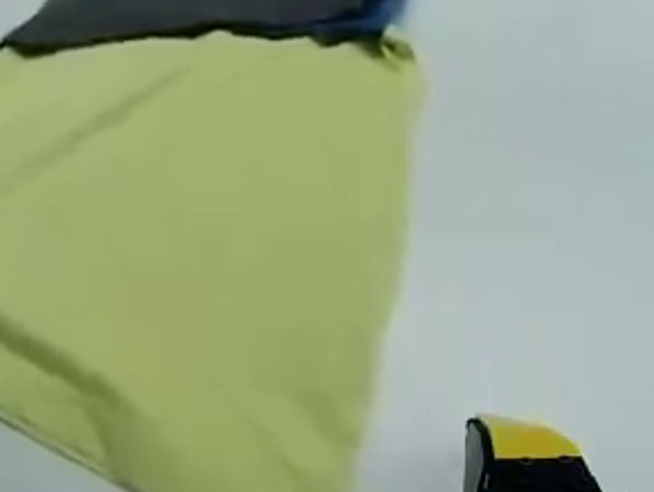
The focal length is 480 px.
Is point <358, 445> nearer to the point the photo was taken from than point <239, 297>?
Yep
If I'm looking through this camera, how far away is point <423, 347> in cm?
15.8 cm
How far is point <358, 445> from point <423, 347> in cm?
3.9 cm
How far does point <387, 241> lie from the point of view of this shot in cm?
18.1 cm
